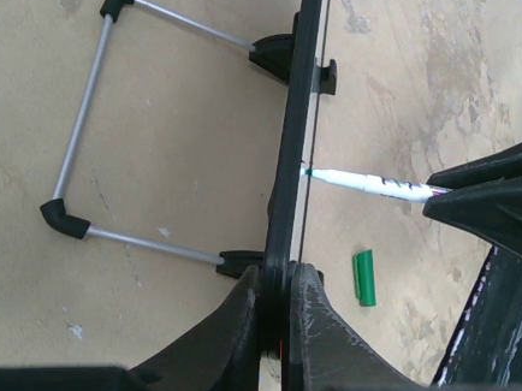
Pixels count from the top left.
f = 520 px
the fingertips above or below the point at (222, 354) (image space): above
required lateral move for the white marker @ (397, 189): right
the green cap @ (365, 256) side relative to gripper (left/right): right
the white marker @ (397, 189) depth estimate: 11.0 inches
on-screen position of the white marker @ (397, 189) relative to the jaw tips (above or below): above
